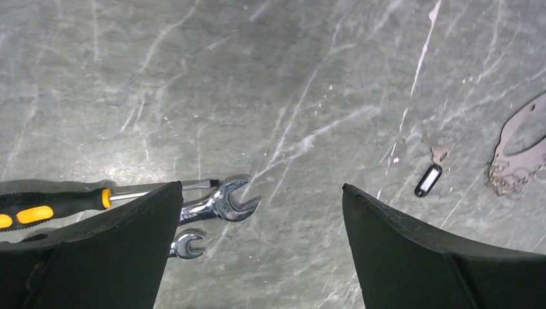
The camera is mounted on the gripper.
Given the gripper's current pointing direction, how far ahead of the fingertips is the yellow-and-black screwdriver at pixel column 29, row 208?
2.4 cm
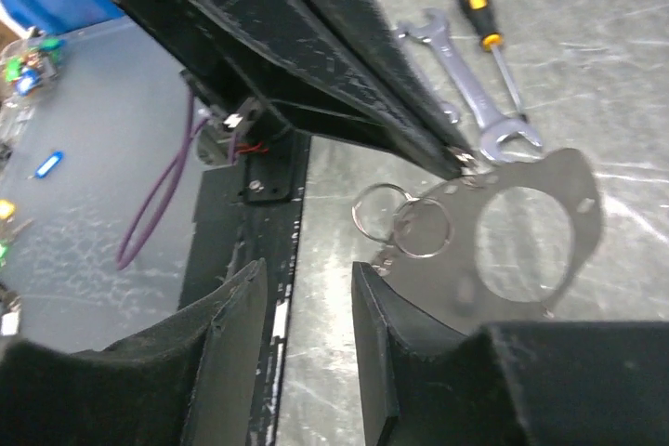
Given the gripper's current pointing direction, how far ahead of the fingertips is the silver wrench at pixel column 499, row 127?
21.4 cm
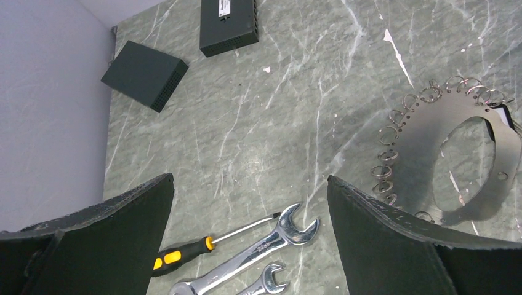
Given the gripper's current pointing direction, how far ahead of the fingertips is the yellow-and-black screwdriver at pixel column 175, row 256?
2.7 cm
